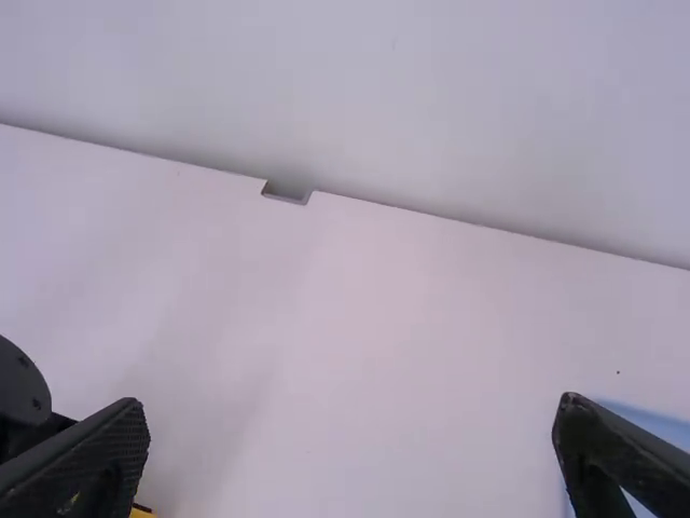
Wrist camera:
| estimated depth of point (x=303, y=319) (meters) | 0.452 |
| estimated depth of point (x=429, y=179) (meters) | 0.533 |
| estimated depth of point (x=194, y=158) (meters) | 0.615 |
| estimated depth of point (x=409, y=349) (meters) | 0.436 |
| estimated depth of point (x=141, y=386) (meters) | 0.404 |
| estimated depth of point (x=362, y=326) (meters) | 0.450 |
